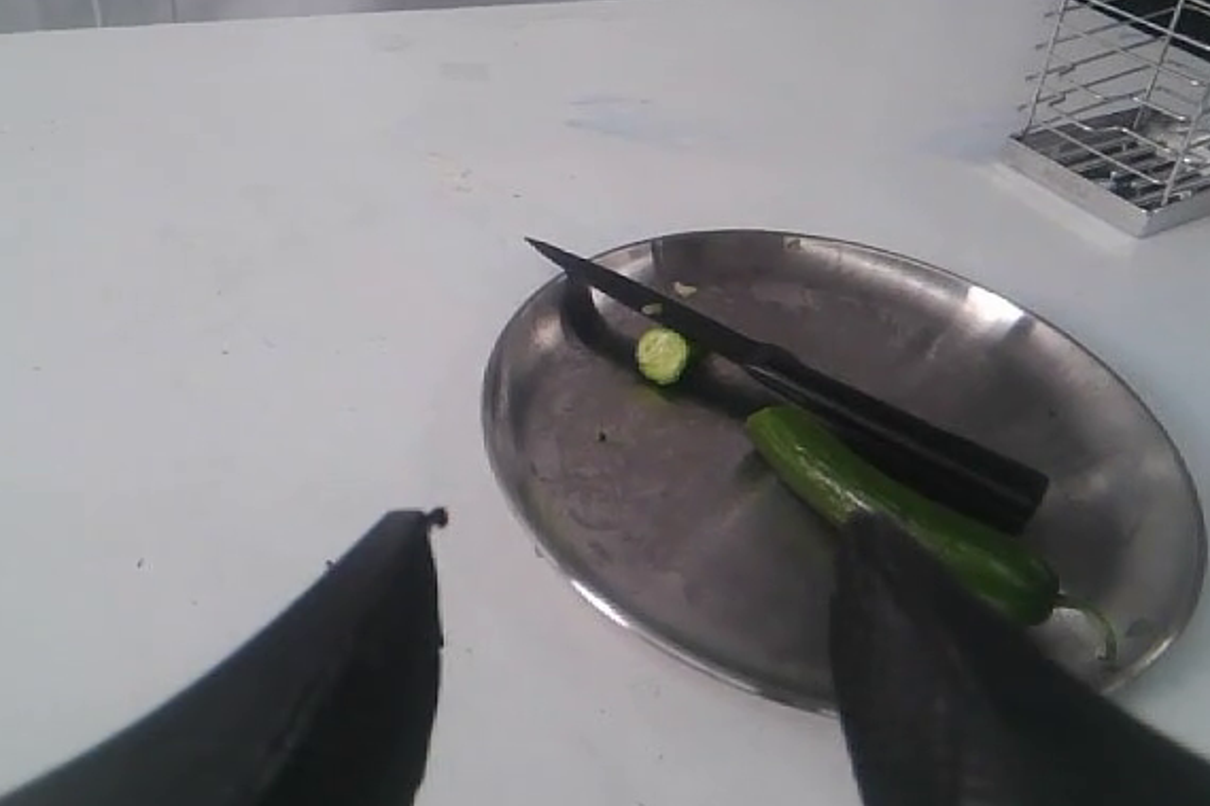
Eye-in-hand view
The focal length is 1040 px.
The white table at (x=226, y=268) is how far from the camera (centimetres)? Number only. 43.9
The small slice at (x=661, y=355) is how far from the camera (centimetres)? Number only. 39.4
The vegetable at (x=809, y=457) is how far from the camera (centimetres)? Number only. 34.1
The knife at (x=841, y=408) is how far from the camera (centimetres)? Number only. 37.2
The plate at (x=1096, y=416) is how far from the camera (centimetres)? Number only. 38.6
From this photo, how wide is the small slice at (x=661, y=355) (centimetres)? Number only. 2.2
